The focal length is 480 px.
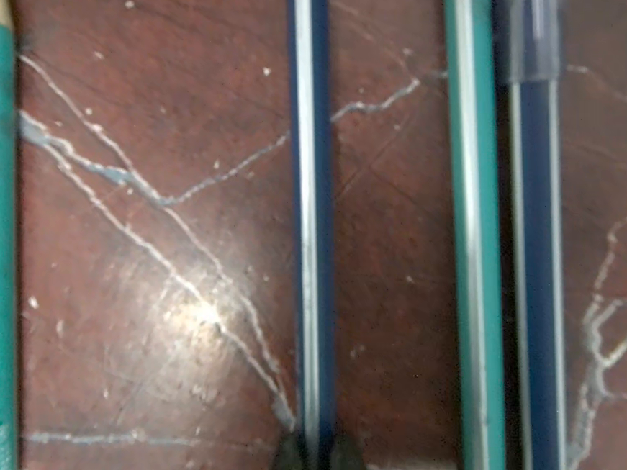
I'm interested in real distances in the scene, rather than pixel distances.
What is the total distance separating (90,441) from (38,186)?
51mm

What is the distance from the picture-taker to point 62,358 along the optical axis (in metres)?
0.103

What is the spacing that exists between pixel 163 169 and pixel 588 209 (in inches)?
3.10

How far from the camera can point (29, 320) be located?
0.102m

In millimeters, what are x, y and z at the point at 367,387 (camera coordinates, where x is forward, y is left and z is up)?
(99, -11, -27)

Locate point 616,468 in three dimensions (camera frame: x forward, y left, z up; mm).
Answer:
(98, -58, -41)

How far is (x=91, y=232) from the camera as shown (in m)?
0.096

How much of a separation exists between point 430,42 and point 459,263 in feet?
0.122

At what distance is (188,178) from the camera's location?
0.303 feet

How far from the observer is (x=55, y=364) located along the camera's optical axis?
10.3 cm

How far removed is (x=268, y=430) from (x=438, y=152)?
6.1cm

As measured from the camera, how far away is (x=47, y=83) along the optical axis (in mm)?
90

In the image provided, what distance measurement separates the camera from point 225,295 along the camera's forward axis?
0.097m

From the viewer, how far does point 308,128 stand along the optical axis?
86 millimetres

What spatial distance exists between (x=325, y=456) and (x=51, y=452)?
59 mm

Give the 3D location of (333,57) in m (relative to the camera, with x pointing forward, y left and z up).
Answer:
(0.085, -0.004, 0.030)

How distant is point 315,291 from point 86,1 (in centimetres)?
6.6

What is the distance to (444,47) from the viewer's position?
8.4 cm
